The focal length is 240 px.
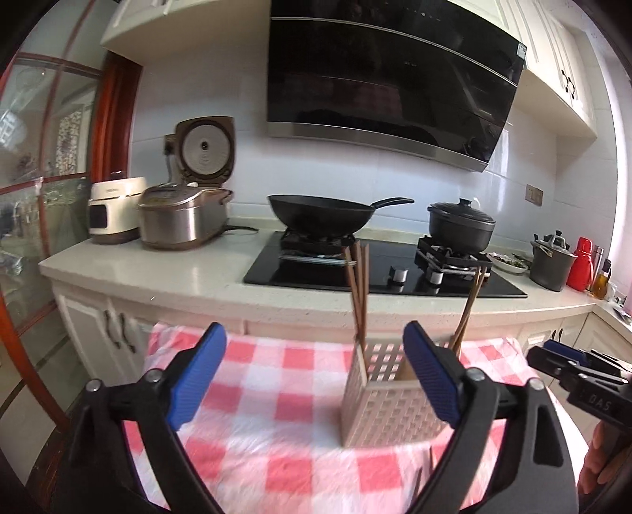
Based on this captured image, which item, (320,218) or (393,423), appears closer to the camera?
(393,423)

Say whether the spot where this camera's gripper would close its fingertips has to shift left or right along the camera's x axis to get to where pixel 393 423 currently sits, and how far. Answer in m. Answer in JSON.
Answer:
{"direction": "right", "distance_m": 0.092}

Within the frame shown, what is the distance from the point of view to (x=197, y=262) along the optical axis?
0.579 m

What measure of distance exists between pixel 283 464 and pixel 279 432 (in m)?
0.053

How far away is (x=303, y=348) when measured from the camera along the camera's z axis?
46.1 centimetres

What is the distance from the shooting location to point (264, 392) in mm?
343

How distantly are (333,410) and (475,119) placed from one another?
1.010 m

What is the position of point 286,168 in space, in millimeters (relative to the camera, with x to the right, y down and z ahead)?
(-113, -366, 920)

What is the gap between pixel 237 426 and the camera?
272 millimetres

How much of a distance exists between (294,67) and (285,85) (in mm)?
75

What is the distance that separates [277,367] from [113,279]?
0.436 m

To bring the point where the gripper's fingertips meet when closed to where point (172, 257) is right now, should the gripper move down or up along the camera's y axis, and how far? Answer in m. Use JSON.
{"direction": "up", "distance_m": 0.041}

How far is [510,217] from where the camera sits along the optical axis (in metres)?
0.981

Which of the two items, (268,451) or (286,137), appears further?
(286,137)

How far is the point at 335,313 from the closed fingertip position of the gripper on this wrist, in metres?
0.311

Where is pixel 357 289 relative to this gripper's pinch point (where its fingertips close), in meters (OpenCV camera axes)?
(0.045, -0.004, 0.123)

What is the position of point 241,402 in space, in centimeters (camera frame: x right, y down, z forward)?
(-11.3, 21.7, 31.7)

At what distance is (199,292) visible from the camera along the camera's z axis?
0.442 metres

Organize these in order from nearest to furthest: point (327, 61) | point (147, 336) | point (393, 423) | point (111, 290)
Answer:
point (393, 423)
point (111, 290)
point (147, 336)
point (327, 61)

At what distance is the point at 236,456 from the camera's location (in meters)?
0.225

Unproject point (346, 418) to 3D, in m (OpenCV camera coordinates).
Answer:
(0.041, 0.206, 0.267)

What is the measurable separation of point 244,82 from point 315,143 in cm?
41.8

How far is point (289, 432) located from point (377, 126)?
35.11 inches

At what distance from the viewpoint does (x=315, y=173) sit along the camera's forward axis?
928 mm

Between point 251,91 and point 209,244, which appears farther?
point 251,91

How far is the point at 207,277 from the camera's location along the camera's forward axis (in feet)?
1.667

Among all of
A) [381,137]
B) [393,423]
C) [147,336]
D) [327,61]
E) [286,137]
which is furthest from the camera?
[286,137]
